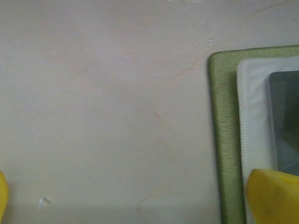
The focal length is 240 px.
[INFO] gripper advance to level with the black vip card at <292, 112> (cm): 2
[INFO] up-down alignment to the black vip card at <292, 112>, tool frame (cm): 2 up
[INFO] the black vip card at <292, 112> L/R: right
